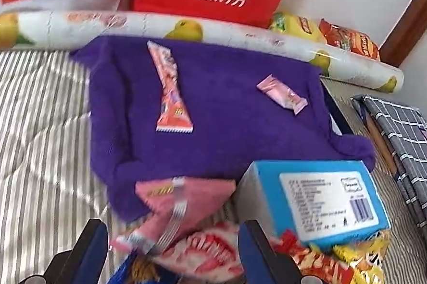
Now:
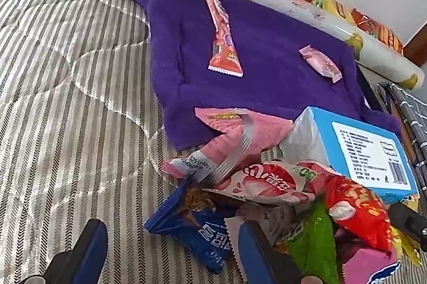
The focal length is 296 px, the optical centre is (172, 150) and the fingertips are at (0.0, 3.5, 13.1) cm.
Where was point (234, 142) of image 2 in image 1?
[164, 222]
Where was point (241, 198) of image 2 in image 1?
[181, 271]
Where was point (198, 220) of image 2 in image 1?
out of view
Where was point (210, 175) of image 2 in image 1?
[154, 246]
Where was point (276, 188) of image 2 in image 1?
[216, 260]
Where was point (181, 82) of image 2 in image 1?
[119, 162]
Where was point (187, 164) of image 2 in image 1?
[130, 241]
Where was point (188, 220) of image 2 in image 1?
out of view
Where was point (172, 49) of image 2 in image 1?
[112, 122]
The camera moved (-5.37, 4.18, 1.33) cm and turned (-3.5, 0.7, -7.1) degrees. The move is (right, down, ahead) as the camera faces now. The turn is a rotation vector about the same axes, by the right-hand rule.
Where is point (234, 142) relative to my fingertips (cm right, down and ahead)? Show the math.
In image 1: (164, 222)
Lens distortion: small
Without the rotation = (164, 222) rotated by (3.5, -0.7, 7.1) degrees = (153, 201)
Parallax in x = 153 − 234 = -81 px
Pixels from centre = 153 − 172 = -19 px
Depth = (focal length × move right − pixels from centre × move ahead) / parallax = (296 × (-5.37) − (-19) × 1.33) / (-81) = (-1589.52 − (-25.27)) / (-81) = -1564.25 / (-81) = 19.3 cm
Right of the camera = (x − centre x) × depth / focal length = (234 − 172) × 19.3 / 296 = 4.0 cm
Down from the camera = (y − centre y) × depth / focal length = (142 − 150) × 19.3 / 296 = -0.5 cm
Offset = (right, down, depth) − fingertips = (4.0, -0.5, 19.3) − (0.0, 3.5, 13.1) = (4.0, -4.0, 6.2) cm
Is that point where the fingertips would close? no
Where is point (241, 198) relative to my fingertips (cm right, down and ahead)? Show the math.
In image 1: (181, 271)
Lens distortion: small
Without the rotation = (181, 271) rotated by (3.5, -0.7, 7.1) degrees = (164, 250)
Parallax in x = 164 − 241 = -77 px
Pixels from centre = 164 − 172 = -8 px
Depth = (focal length × move right − pixels from centre × move ahead) / parallax = (296 × (-5.37) − (-8) × 1.33) / (-77) = (-1589.52 − (-10.64)) / (-77) = -1578.88 / (-77) = 20.5 cm
Right of the camera = (x − centre x) × depth / focal length = (241 − 172) × 20.5 / 296 = 4.8 cm
Down from the camera = (y − centre y) × depth / focal length = (198 − 150) × 20.5 / 296 = 3.3 cm
Offset = (right, down, depth) − fingertips = (4.8, 3.3, 20.5) − (0.0, 3.5, 13.1) = (4.8, -0.2, 7.4) cm
Is that point where the fingertips would close? no
